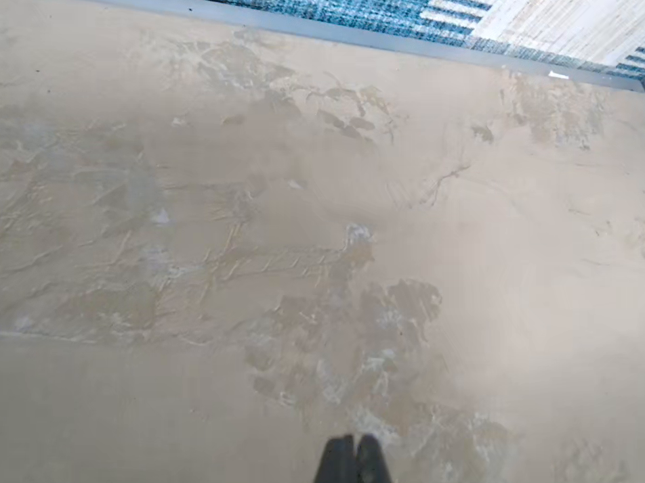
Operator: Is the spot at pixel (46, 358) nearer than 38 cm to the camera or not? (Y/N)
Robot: Y
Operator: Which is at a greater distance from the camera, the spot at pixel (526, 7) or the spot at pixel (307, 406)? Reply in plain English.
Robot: Comparing the spot at pixel (307, 406) and the spot at pixel (526, 7), the more distant object is the spot at pixel (526, 7).
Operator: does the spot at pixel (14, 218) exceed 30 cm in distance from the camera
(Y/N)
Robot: N
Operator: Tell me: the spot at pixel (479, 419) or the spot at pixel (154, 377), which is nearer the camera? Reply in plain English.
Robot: Between the spot at pixel (479, 419) and the spot at pixel (154, 377), the lens is nearest to the spot at pixel (154, 377).
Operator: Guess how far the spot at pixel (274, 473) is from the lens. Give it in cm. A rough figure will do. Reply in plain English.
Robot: The photo places the spot at pixel (274, 473) at a depth of 21 cm.
